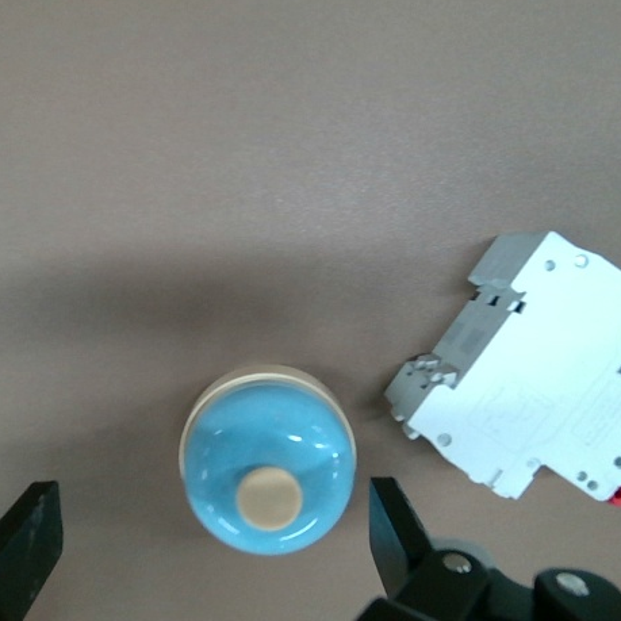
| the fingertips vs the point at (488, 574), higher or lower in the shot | higher |
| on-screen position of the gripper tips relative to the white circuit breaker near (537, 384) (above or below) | below |
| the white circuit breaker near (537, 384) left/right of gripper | right |
